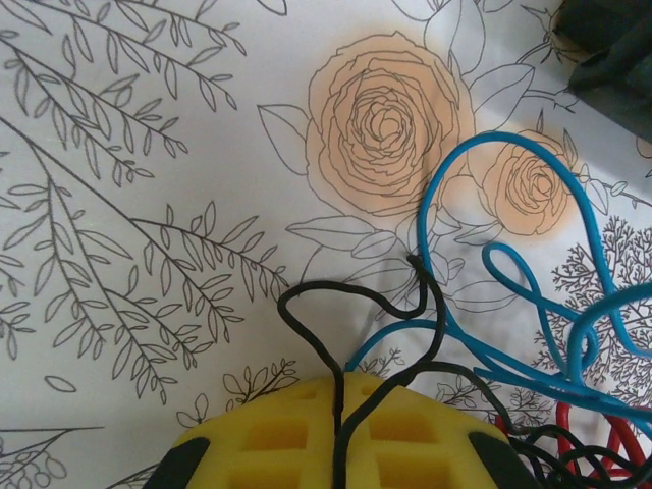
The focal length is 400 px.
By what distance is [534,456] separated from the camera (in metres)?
0.110

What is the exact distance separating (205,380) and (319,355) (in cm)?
2.5

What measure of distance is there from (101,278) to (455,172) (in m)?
0.079

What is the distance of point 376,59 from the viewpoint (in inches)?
3.28

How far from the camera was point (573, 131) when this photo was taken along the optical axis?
3.98 inches

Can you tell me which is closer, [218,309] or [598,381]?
[218,309]

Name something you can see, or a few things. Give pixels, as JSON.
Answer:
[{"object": "thin black wire", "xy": [336, 288]}]

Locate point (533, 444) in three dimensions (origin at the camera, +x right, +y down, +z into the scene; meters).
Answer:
(0.060, 0.058, 0.115)

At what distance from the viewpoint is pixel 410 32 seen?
0.084 metres

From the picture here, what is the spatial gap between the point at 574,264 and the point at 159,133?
0.108 meters

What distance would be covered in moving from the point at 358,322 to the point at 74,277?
0.191 feet

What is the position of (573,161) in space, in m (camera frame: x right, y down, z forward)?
(0.064, -0.022, 0.103)

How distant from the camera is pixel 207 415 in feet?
0.278

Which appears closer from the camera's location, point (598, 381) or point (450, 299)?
point (450, 299)

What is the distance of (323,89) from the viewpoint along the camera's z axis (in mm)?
81

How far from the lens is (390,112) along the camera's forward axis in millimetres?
86

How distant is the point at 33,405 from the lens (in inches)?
2.93
